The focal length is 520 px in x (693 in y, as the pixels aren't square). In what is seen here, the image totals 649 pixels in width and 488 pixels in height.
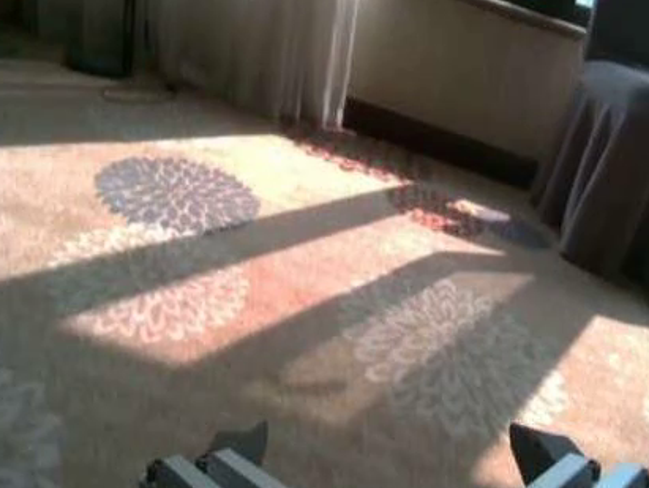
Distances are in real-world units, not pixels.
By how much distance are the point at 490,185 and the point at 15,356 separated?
1574 mm

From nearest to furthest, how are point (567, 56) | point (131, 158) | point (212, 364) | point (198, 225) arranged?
point (212, 364), point (198, 225), point (131, 158), point (567, 56)

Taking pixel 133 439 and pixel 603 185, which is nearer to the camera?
pixel 133 439

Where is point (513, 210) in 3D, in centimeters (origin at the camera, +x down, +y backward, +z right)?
(-8.5, -168.7, 64.2)

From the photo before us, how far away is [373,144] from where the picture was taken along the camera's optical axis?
192.1 centimetres

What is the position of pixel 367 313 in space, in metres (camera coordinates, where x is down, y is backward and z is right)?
(0.098, -0.963, 0.082)

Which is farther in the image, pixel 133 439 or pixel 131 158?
pixel 131 158

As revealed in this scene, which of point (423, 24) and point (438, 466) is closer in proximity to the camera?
point (438, 466)

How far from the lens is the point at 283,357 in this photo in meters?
0.80

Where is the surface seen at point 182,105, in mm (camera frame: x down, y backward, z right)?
(-349, -1768, -472)

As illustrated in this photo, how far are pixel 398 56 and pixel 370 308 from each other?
1.15 meters

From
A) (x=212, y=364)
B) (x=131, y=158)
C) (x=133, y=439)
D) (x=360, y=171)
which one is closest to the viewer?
(x=133, y=439)

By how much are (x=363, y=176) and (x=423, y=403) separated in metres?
0.88

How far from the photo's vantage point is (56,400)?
64.7 centimetres

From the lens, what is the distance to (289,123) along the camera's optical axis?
1887 millimetres

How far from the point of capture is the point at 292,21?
1.84 m

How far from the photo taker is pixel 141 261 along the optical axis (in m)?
0.94

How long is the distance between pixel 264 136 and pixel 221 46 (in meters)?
0.41

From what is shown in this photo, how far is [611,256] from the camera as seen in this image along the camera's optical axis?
4.556ft

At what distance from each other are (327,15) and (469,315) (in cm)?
110.4

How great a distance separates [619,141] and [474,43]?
671 millimetres

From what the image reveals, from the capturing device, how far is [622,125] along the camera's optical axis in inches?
53.32

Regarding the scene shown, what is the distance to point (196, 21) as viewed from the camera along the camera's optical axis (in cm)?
195.7
